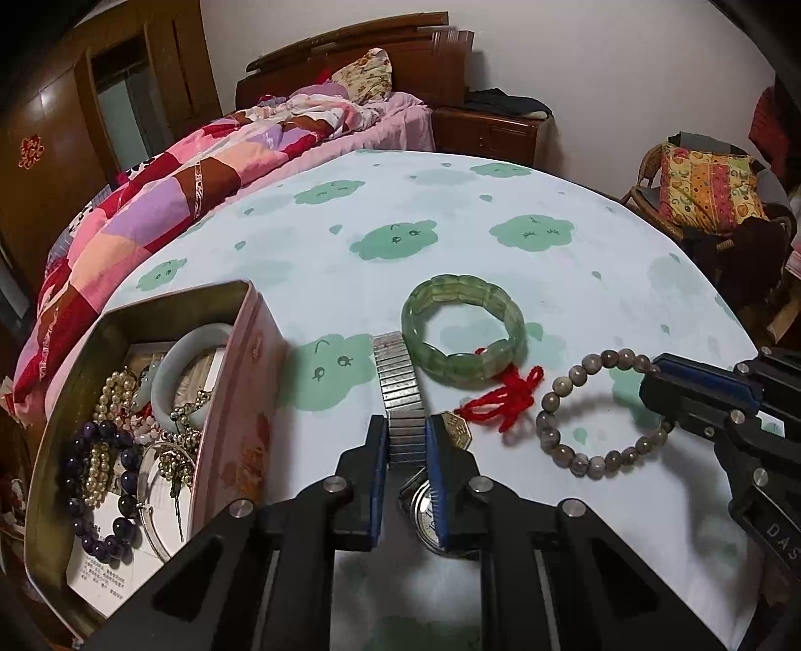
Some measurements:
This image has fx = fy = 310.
If this image were split down the middle into two tiles, which tile would lack the part of the open pink tin near (241,401), left or right?
Answer: Right.
If the image centre were the origin and the x-axis pointed left, would the open pink tin near (241,401)'s x value be negative or positive?
Answer: Positive.
